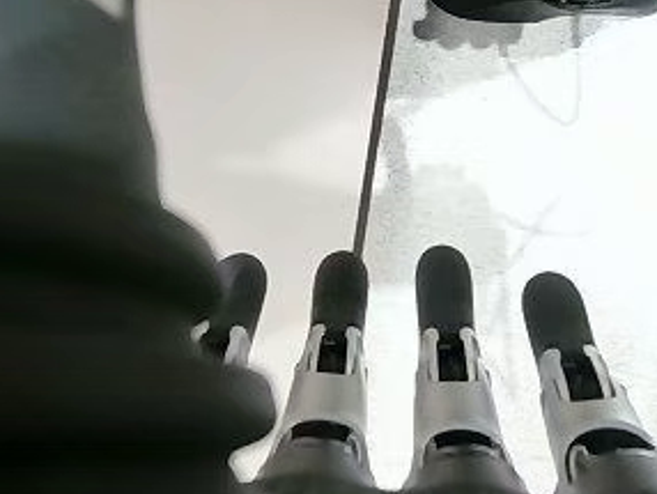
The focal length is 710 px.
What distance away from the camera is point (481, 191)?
608mm

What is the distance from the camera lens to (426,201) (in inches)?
24.35

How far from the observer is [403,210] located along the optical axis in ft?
2.046

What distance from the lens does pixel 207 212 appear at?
0.379 meters

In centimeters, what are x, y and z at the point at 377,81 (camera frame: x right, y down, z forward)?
(3.9, -13.0, 55.0)

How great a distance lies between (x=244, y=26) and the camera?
0.362 meters

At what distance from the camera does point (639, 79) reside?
1.830 feet

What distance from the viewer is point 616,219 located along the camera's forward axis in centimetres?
58.8

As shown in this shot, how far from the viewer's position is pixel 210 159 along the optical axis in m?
0.366

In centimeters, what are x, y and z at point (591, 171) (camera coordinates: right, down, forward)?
(21.8, -6.3, 58.4)

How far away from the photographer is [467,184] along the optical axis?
23.98 inches

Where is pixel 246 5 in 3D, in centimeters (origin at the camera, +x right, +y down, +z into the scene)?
(-4.2, -12.4, 35.9)
